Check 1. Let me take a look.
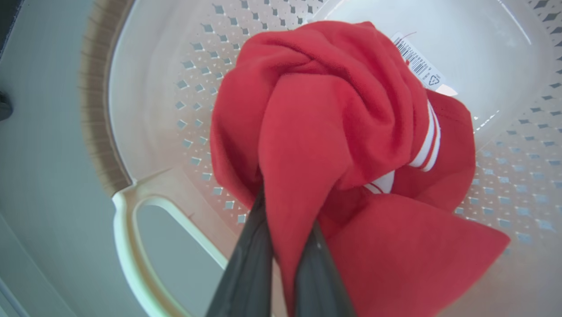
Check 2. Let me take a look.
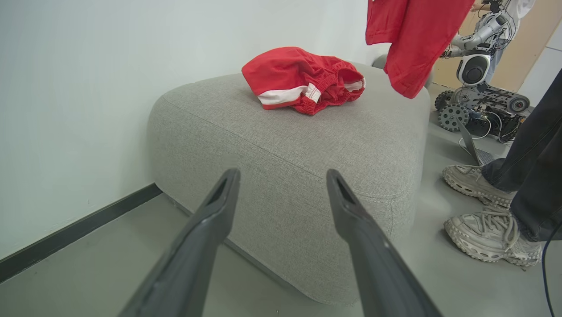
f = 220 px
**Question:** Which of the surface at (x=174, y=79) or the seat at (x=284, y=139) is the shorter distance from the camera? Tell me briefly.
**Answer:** The seat at (x=284, y=139) is nearer the lens.

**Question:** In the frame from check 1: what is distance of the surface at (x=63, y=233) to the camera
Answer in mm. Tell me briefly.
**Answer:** 340 millimeters, roughly.

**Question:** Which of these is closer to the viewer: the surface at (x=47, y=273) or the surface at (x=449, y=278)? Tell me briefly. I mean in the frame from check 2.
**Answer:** The surface at (x=47, y=273) is closer.

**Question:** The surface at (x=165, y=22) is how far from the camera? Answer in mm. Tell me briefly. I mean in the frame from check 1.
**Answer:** Depth: 125 millimeters.

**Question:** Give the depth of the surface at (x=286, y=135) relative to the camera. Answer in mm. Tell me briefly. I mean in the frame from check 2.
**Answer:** I'd estimate 357 millimeters.

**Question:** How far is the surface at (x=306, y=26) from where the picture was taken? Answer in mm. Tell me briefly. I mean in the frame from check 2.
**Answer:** Roughly 868 millimeters from the viewpoint.

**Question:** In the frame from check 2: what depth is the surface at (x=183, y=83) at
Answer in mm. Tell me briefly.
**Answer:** The surface at (x=183, y=83) sits about 564 millimeters away.

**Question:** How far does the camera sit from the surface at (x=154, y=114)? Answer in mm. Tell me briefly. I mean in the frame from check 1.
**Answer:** Looks like 154 millimeters.

